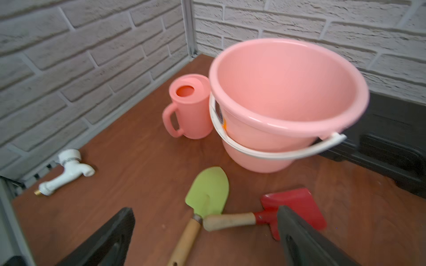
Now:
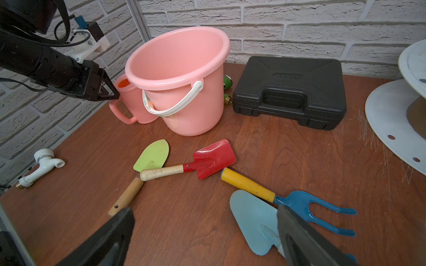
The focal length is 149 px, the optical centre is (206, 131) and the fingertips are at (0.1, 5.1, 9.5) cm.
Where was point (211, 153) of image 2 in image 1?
[287, 203]
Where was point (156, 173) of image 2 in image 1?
[224, 224]
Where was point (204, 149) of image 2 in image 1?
[277, 194]
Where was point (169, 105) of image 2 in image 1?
[261, 143]
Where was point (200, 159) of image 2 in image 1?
[273, 209]
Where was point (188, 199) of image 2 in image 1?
[261, 264]
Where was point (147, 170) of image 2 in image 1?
[214, 217]
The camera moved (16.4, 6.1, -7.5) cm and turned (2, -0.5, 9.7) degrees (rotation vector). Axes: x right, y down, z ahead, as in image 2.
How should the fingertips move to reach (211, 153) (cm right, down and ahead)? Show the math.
In image 1: (287, 203)
Lens distortion: small
Without the rotation = (287, 203) rotated by (-2, 0.5, -9.7) degrees = (302, 195)
Parallax in x = 302 - 211 = 91 px
Pixels from centre = 302 - 206 = 96 px
Depth = (focal length × move right - pixels from centre × move ahead) / parallax = (149 × 16.4 - 96 × (-7.5)) / 91 = (2443.6 - (-720)) / 91 = 3163.6 / 91 = 34.8 cm
Right of the camera ≈ 1.0 cm
Down from the camera ≈ 4.8 cm
Offset = (right, down, depth) - fingertips = (1.0, 4.8, 34.8) - (0.1, 5.1, 9.5) = (0.9, -0.3, 25.3) cm
Between the fingers? no
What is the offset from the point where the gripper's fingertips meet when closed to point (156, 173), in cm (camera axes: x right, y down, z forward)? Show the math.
In image 1: (224, 224)
Lens distortion: small
Without the rotation = (224, 224) rotated by (-2, 0.5, -9.7) degrees = (242, 227)
Parallax in x = 242 - 156 = 86 px
Pixels from centre = 242 - 206 = 36 px
Depth = (focal length × move right - pixels from centre × move ahead) / parallax = (149 × 16.4 - 36 × (-7.5)) / 86 = (2443.6 - (-270)) / 86 = 2713.6 / 86 = 31.6 cm
Right of the camera ≈ -10.7 cm
Down from the camera ≈ 8.3 cm
Offset = (right, down, depth) - fingertips = (-10.7, 8.3, 31.6) - (0.1, 5.1, 9.5) = (-10.8, 3.2, 22.1) cm
Between the fingers? no
